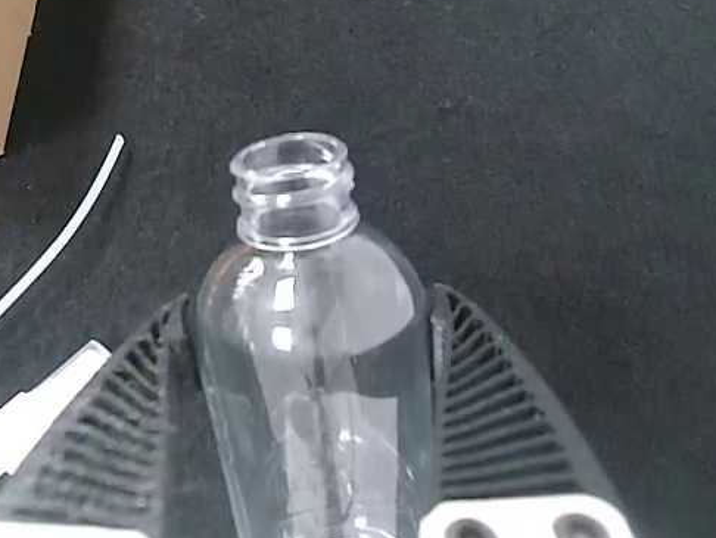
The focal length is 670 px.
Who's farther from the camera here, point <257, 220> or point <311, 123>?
It's point <311, 123>.
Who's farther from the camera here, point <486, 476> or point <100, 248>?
It's point <100, 248>.
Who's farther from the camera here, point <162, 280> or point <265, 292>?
It's point <162, 280>.
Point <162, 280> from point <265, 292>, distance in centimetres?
Approximately 11.4cm.
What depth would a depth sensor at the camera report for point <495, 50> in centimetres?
It's about 27.1cm away.
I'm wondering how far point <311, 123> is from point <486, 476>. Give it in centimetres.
About 17.8cm.
